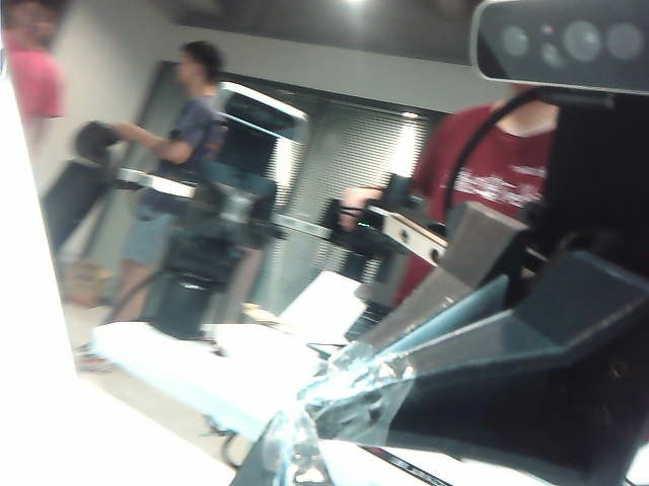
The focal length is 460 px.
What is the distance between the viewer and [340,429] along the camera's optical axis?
105 millimetres

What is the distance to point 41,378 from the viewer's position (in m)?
0.24

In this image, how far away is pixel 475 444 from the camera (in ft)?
0.38

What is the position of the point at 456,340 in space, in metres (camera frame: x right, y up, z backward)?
(0.032, -0.025, -0.116)

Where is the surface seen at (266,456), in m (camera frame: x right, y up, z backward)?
(-0.011, -0.038, -0.082)

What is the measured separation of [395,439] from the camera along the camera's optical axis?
11.0cm

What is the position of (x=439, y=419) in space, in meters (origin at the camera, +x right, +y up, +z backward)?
(0.026, -0.043, -0.112)

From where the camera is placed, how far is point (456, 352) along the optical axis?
4.43 inches

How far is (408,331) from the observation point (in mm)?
123

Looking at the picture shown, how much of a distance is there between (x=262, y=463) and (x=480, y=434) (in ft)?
0.20

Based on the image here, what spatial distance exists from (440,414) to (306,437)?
41mm

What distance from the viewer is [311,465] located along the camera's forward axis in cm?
8.0

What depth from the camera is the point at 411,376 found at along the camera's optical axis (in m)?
0.11

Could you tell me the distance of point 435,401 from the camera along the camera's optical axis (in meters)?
0.11
